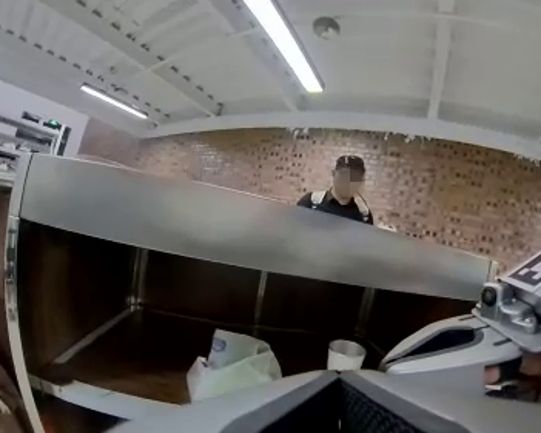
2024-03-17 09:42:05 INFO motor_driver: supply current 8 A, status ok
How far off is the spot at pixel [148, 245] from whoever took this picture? 24.4 cm
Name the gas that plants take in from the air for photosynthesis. Plants take in carbon dioxide for photosynthesis.
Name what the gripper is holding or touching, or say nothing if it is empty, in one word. Nothing
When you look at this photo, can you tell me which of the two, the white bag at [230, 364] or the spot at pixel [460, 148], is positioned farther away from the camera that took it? The spot at pixel [460, 148]
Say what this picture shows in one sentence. A person in a dark cap stands behind a metal-framed shelf holding a plastic bag and a white cup, with a brick wall behind and part of a gripper device in the foreground.
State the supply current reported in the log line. The supply current reported is 8 A.
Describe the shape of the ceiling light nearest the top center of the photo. It is a long, narrow rectangular strip.
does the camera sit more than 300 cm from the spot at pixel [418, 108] No
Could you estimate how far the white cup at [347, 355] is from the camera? 37.0 cm
